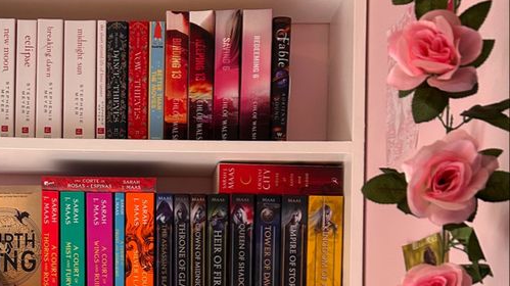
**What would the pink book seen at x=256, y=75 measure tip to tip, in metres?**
0.22

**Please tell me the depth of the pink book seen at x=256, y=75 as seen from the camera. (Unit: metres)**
2.32

